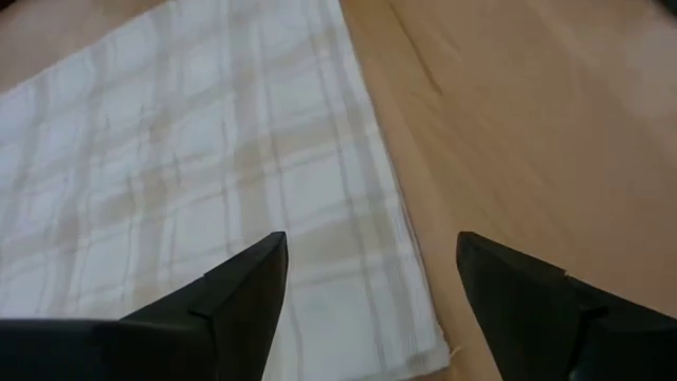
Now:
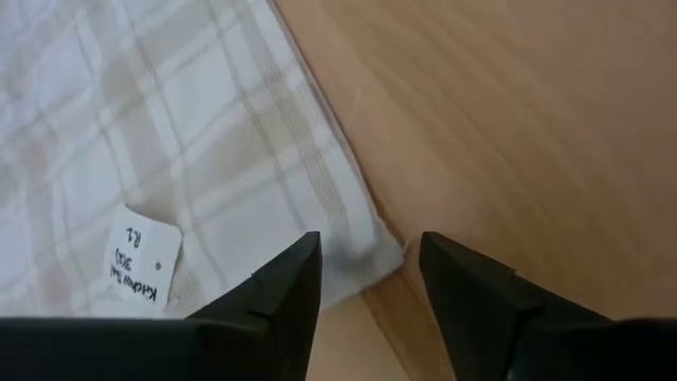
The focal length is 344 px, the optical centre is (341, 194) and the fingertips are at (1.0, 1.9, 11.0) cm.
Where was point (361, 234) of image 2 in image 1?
[422, 335]
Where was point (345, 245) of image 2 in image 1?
[409, 341]
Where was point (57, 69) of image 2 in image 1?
[196, 131]
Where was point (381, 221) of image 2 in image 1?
[440, 329]
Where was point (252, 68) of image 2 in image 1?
[360, 183]
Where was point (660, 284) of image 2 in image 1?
out of view
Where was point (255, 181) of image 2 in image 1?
[343, 269]
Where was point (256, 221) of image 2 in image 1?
[337, 300]
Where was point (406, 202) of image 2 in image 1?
[461, 319]
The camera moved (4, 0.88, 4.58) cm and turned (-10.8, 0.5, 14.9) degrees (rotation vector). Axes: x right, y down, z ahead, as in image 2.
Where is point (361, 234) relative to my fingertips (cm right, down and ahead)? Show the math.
Match in image 1: (422, 335)
Lens distortion: small
With the camera's turn undone = (422, 335) rotated by (10.8, -0.5, -14.9) degrees = (439, 241)
Shift in x = 439 - 361 = 78 px
Pixels from centre = 439 - 341 = 98 px
Depth = (focal length * move right - pixels from centre * move ahead) / shift = (344 * 4 - 98 * 4.58) / 78 = (1376 - 448.84) / 78 = 927.16 / 78 = 11.9 cm
Right of the camera = (x - centre x) * depth / focal length = (361 - 341) * 11.9 / 344 = 0.7 cm
Down from the camera = (y - centre y) * depth / focal length = (234 - 194) * 11.9 / 344 = 1.4 cm
Offset = (right, down, depth) - fingertips = (0.7, 1.4, 11.9) - (1.0, 1.9, 11.0) = (-0.3, -0.5, 0.9) cm
Would the fingertips close on that exact spot? maybe
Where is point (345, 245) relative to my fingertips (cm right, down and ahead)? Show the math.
Match in image 1: (409, 341)
Lens distortion: small
With the camera's turn undone = (409, 341) rotated by (10.8, -0.5, -14.9) degrees = (428, 249)
Shift in x = 428 - 345 = 83 px
Pixels from centre = 428 - 341 = 87 px
Depth = (focal length * move right - pixels from centre * move ahead) / shift = (344 * 4 - 87 * 4.58) / 83 = (1376 - 398.46) / 83 = 977.54 / 83 = 11.8 cm
Right of the camera = (x - centre x) * depth / focal length = (345 - 341) * 11.8 / 344 = 0.1 cm
Down from the camera = (y - centre y) * depth / focal length = (245 - 194) * 11.8 / 344 = 1.7 cm
Offset = (right, down, depth) - fingertips = (0.1, 1.7, 11.8) - (1.0, 1.9, 11.0) = (-0.9, -0.2, 0.8) cm
Would the fingertips close on that exact spot? maybe
